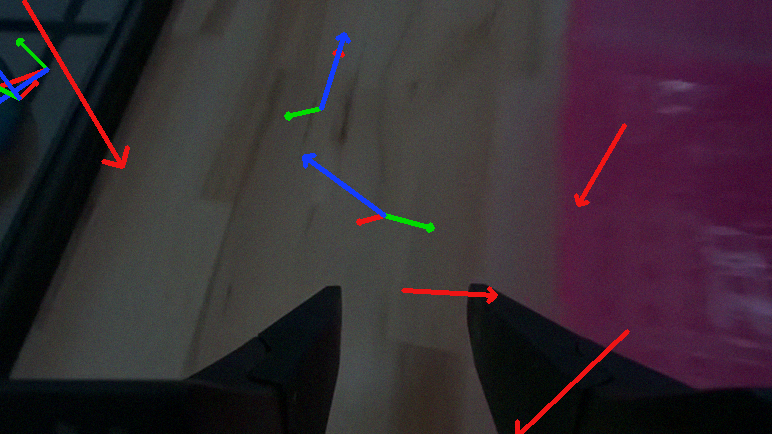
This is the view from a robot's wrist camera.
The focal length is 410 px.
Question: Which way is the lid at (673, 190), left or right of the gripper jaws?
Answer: right

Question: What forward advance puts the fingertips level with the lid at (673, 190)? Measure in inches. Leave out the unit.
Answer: 3.4

